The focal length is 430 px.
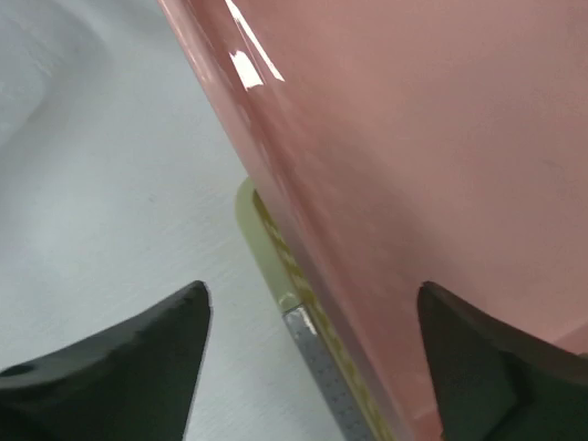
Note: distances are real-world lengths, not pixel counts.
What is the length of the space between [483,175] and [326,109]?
0.090 metres

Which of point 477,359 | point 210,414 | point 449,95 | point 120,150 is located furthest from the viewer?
point 120,150

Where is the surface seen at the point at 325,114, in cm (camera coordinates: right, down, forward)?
(1.5, -4.9, 20.4)

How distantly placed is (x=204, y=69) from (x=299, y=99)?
0.082 metres

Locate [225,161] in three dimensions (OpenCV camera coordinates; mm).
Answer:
(-46, -40, 298)

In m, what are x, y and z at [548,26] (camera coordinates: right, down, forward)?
(0.122, -0.093, 0.202)

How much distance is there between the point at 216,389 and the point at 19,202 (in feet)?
0.620

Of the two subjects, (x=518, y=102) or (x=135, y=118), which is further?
(x=135, y=118)

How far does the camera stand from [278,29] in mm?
198

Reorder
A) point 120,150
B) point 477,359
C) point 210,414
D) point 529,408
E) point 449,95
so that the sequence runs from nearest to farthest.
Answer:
point 529,408, point 477,359, point 449,95, point 210,414, point 120,150

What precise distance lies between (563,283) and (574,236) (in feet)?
0.092

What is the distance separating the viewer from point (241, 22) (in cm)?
19.8

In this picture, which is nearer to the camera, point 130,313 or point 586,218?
point 586,218

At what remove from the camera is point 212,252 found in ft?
0.930

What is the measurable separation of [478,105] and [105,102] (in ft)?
0.830

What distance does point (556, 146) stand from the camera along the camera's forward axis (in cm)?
22.0

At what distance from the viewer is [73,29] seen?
0.337 metres

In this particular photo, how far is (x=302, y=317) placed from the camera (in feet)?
0.613

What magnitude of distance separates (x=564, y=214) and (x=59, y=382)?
9.84 inches

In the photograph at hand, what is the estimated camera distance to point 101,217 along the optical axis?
298mm

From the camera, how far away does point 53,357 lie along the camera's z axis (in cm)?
8.5

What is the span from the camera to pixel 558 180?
22.5 cm
